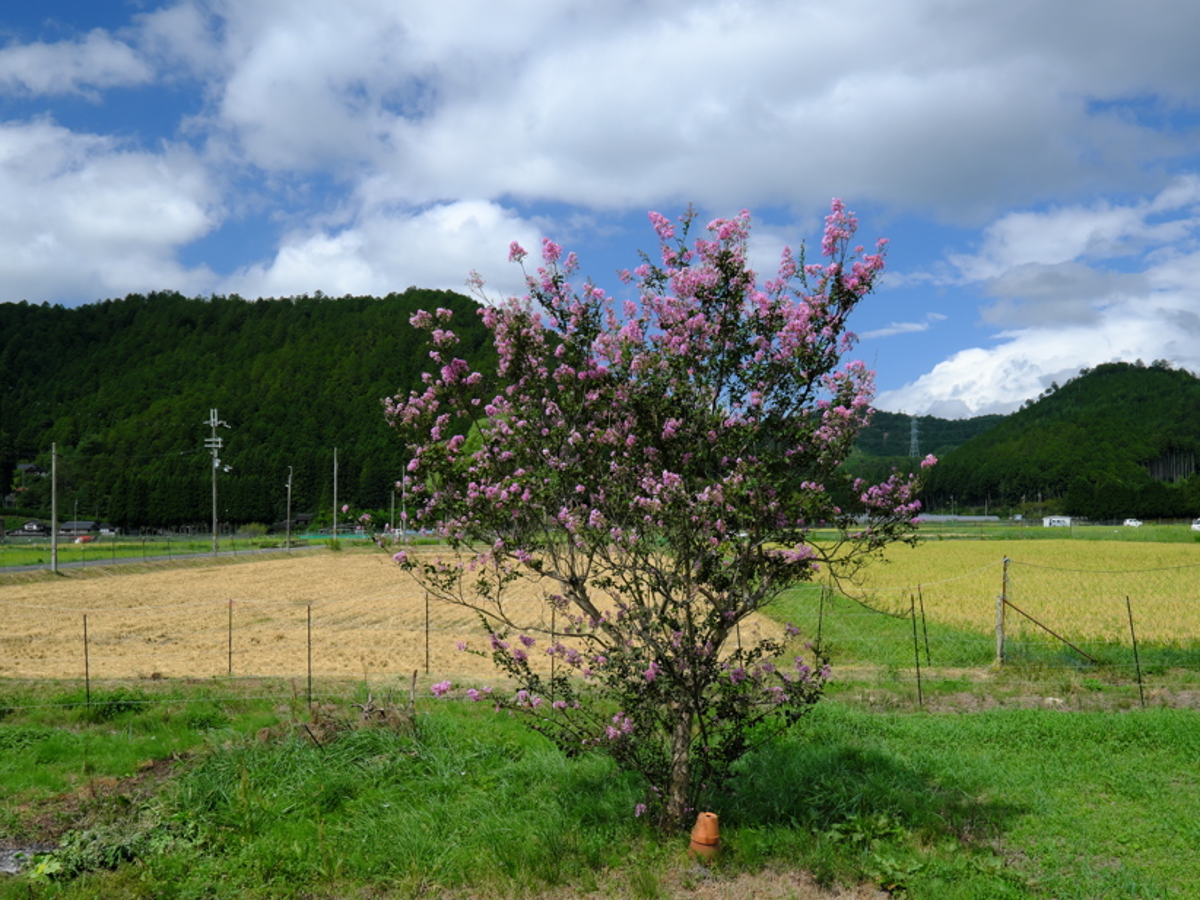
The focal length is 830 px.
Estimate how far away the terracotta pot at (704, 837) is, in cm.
616.0
